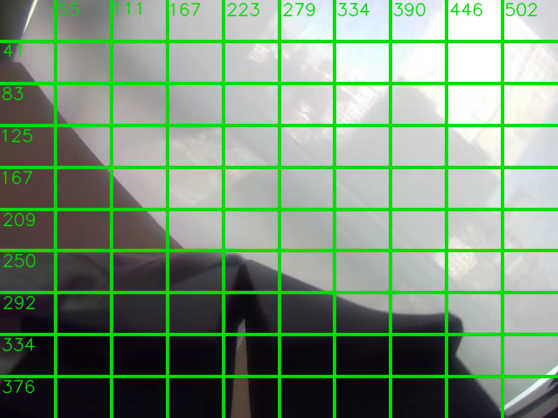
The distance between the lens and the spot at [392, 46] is 16 in.
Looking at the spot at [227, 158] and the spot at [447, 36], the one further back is the spot at [227, 158].
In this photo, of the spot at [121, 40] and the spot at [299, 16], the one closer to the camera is the spot at [299, 16].
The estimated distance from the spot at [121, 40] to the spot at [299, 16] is 16 in.
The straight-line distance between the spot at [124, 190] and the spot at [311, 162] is 13 in.
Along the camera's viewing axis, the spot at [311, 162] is 20 in out.
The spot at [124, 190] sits 20 in from the camera.
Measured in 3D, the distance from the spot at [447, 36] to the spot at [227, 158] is 17 in.
